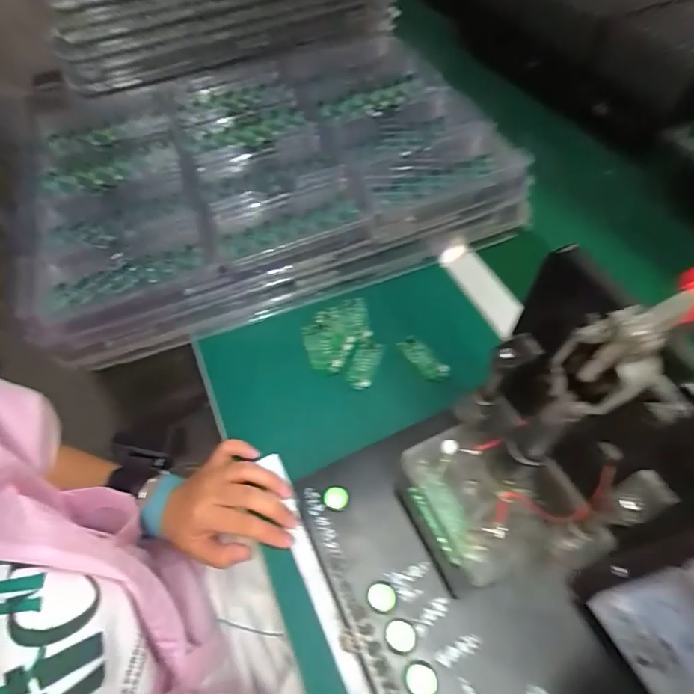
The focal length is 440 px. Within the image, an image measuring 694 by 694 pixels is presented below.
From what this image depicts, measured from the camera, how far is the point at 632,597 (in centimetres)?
23.9

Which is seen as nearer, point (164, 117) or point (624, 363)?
point (624, 363)

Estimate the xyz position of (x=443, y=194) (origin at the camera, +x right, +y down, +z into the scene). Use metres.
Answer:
(0.107, -0.168, 0.484)

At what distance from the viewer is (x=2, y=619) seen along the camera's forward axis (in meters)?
0.22

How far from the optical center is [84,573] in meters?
0.25

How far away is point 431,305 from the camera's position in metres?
0.52

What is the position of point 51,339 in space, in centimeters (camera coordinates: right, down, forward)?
(-28.5, -0.7, 42.2)

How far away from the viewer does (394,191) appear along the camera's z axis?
50.5 centimetres

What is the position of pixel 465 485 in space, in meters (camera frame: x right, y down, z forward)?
(0.071, 0.083, 0.261)

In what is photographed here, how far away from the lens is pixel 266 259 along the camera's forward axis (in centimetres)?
45.0

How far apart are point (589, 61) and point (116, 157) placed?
2.366 ft

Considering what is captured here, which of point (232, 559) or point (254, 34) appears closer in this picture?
point (232, 559)

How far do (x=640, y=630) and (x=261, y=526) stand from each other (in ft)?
0.83

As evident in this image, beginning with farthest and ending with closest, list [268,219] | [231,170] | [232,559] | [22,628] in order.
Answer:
1. [231,170]
2. [268,219]
3. [232,559]
4. [22,628]

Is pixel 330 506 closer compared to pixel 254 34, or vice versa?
pixel 330 506

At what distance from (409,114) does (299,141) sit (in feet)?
0.49

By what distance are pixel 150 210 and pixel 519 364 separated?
45.3 cm

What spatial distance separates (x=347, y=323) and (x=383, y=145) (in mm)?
246

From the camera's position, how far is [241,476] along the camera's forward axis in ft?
1.20

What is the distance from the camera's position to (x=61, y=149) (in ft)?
1.91

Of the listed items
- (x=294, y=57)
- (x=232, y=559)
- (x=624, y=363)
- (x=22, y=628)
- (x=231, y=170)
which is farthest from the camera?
(x=294, y=57)

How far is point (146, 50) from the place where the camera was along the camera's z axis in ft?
2.16

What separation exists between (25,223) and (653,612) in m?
0.66
